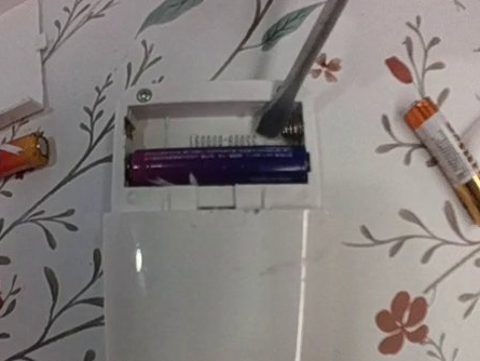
lens-to-dark purple cylindrical battery at (269, 164) distance (meters): 0.086
the dark purple cylindrical battery at (269, 164) real-world length (meters): 0.044
